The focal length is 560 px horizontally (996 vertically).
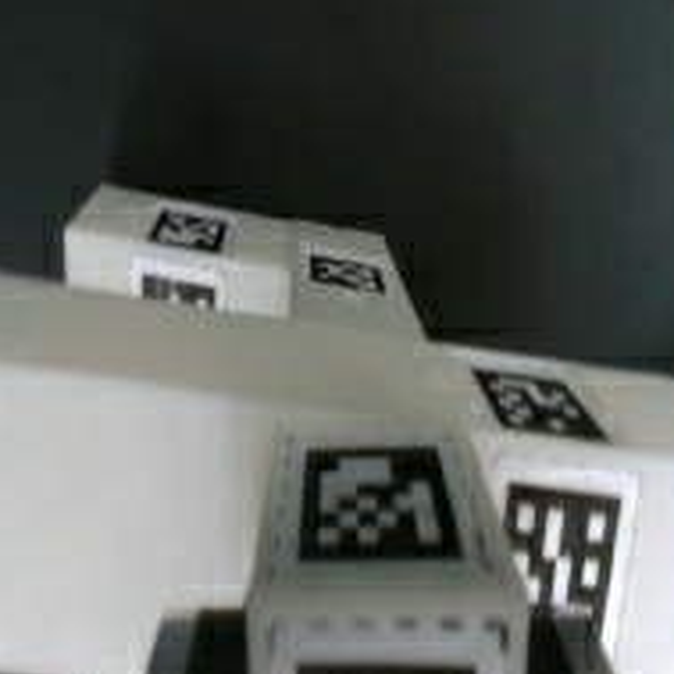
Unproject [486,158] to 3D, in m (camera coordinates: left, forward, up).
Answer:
(-0.049, 0.186, 0.033)

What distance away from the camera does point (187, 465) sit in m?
0.096

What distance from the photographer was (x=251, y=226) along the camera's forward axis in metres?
0.173

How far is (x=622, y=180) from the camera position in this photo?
7.46 inches

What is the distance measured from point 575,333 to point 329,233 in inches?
3.51

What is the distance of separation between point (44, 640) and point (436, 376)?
0.248 feet

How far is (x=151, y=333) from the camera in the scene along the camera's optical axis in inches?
4.16

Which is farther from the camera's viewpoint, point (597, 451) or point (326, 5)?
point (326, 5)

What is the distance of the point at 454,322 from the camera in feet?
0.638

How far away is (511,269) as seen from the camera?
0.192 metres

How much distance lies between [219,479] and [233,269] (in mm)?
62

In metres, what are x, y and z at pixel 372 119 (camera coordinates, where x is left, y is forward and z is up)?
(-0.012, 0.182, 0.040)

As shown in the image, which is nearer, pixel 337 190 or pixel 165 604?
pixel 165 604

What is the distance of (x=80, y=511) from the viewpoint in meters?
0.095

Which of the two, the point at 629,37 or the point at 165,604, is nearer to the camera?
the point at 165,604

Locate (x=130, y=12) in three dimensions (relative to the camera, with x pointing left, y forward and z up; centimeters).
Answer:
(6.3, 17.4, 5.6)

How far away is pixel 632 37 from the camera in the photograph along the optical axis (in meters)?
0.183

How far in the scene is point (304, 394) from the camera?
0.098 metres

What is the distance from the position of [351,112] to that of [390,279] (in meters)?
0.043

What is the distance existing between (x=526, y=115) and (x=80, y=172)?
0.471ft

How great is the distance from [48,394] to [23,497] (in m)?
0.011
